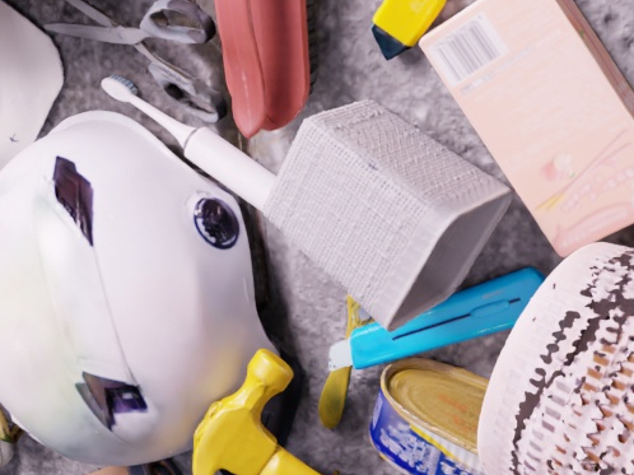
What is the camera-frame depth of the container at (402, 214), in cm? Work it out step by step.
Opposite edges: (287, 152), (469, 270)
True span across the view ≈ 13.3 cm
Span in the image = √((469 - 287)² + (270 - 152)²) = 217 px
Focal length ≈ 1170 px
Depth = focal length × true span / span in the image = 1170 × 13.3 / 217 = 71.7 cm
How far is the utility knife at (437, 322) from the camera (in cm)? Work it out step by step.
Opposite edges: (328, 364), (536, 290)
True span across the view ≈ 14.3 cm
Span in the image = √((536 - 328)² + (364 - 290)²) = 221 px
Depth = focal length × true span / span in the image = 1170 × 14.3 / 221 = 75.7 cm
